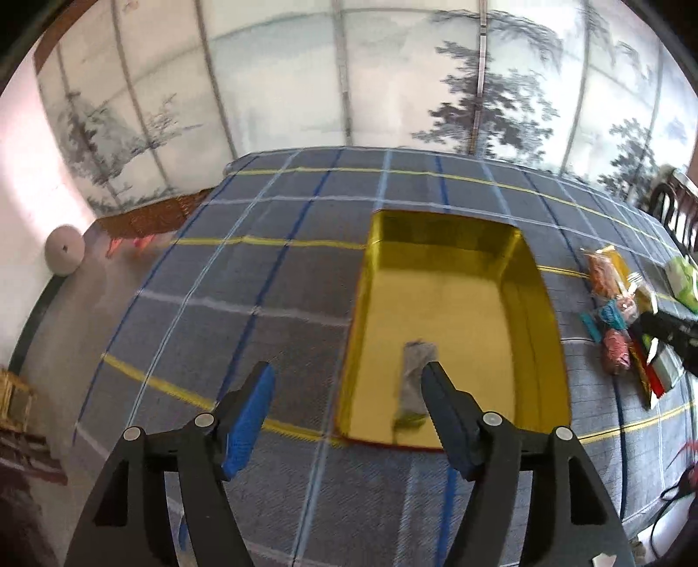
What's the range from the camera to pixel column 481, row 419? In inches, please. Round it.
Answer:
Roughly 3 in.
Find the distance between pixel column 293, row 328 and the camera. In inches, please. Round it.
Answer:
Roughly 10 in.
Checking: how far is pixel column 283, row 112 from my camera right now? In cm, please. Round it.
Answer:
Roughly 84 cm.
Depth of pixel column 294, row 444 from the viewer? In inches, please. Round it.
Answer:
Roughly 7 in.
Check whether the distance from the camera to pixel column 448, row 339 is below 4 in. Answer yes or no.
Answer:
No.
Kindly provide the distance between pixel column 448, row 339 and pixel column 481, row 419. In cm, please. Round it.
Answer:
Roughly 17 cm.
